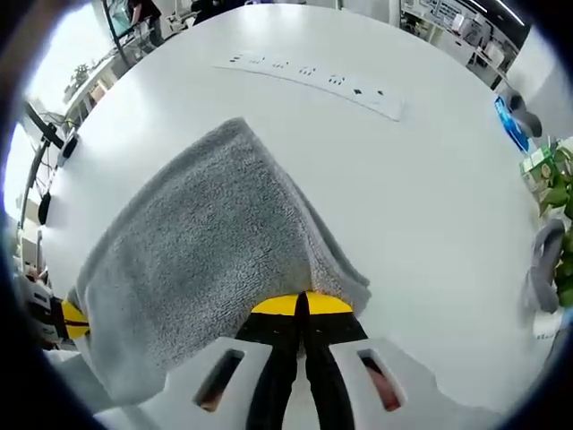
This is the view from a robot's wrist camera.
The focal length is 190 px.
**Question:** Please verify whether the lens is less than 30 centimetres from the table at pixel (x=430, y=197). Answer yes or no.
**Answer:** yes

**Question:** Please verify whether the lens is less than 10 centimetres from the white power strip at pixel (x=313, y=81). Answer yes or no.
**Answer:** no

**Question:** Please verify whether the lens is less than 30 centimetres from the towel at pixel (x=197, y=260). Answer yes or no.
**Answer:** yes

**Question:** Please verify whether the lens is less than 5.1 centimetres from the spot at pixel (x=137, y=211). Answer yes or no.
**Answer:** no

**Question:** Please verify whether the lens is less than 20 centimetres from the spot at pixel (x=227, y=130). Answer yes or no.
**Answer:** yes

